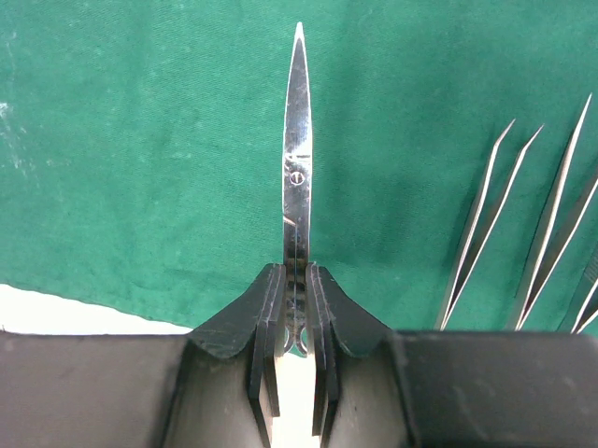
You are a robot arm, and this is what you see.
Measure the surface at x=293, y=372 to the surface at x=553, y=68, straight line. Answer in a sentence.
The real-world distance between the surface at x=293, y=372 and the surface at x=553, y=68 is approximately 0.203 meters.
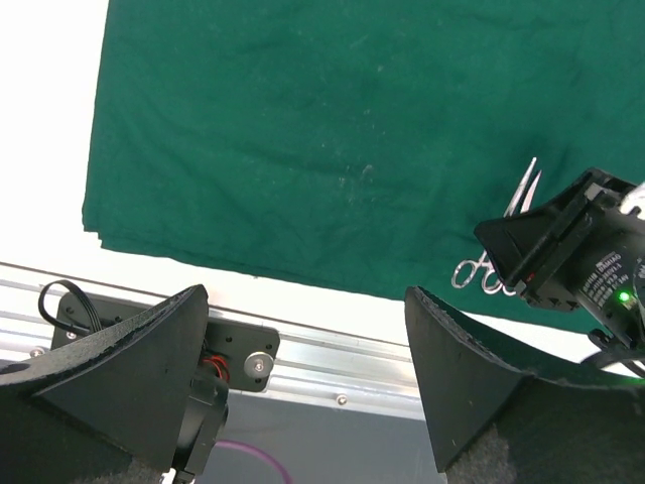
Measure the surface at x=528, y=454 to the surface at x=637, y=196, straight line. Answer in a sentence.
The real-world distance between the surface at x=528, y=454 and the surface at x=637, y=196 is approximately 0.241 meters.
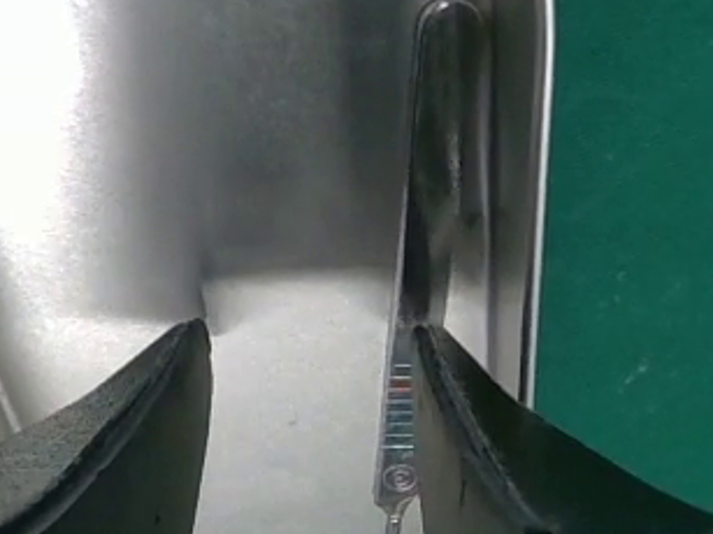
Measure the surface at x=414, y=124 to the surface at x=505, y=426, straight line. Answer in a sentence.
The real-world distance between the surface at x=414, y=124 and the surface at x=505, y=426 is approximately 0.053 meters.
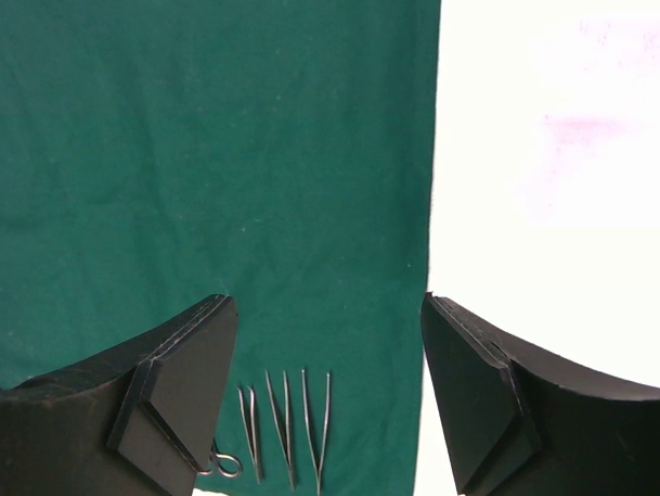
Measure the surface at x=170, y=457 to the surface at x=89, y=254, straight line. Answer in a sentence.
The real-world distance between the surface at x=170, y=457 and the surface at x=89, y=254 is approximately 0.294 meters.
